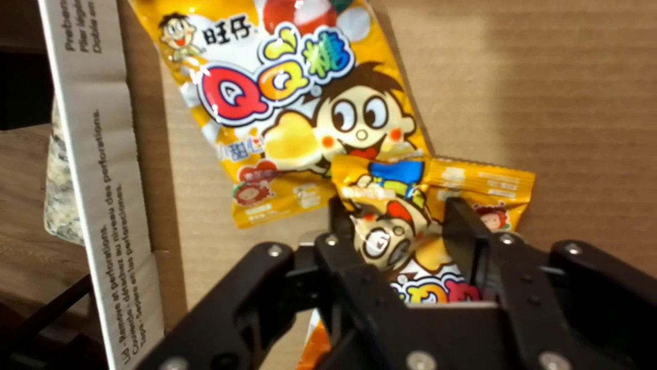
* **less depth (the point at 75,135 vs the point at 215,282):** point at 75,135
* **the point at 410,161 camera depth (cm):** 14.9
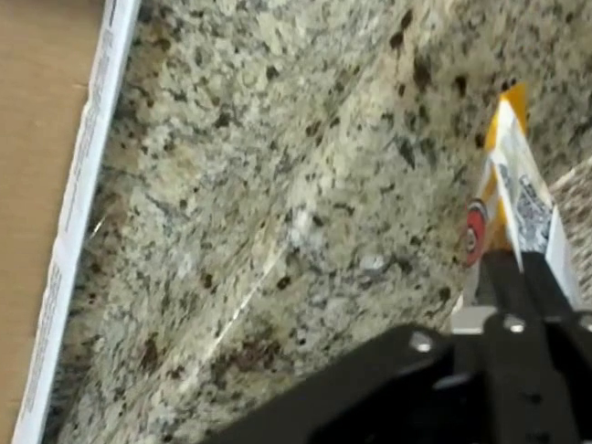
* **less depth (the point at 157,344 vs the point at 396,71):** point at 396,71
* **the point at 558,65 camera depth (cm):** 34.2
